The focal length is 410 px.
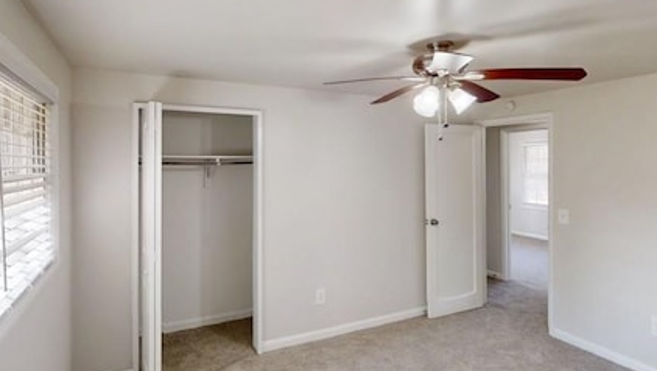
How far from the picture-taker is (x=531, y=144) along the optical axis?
8.33m

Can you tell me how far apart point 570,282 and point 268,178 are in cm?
277

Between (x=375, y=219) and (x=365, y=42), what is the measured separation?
209 cm

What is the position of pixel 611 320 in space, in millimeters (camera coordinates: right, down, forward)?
(2249, 1062, 3442)

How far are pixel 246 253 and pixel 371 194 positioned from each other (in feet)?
4.56

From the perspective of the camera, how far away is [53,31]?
6.43 feet

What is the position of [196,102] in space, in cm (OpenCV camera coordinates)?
(-104, -66, 311)

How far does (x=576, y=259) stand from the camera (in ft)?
12.0

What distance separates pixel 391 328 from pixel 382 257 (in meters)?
0.64

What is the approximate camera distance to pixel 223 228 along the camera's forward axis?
13.1 feet

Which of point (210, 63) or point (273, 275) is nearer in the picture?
point (210, 63)

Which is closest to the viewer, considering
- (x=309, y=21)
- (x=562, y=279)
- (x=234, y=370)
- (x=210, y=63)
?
(x=309, y=21)

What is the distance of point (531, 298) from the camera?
488cm

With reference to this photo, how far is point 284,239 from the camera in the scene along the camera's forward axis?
3.51 meters

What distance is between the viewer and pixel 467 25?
196 centimetres

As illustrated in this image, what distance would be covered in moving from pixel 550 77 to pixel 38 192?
2.55 m

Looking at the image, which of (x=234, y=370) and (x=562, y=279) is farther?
(x=562, y=279)

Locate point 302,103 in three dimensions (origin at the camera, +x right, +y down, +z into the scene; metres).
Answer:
(-0.23, -0.73, 3.53)

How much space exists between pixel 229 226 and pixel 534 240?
642 centimetres

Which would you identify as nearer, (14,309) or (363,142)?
(14,309)

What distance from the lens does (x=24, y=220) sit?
178 centimetres

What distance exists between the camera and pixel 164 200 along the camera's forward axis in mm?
3681

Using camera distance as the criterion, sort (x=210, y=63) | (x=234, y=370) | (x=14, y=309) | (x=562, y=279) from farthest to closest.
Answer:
(x=562, y=279) > (x=234, y=370) > (x=210, y=63) > (x=14, y=309)
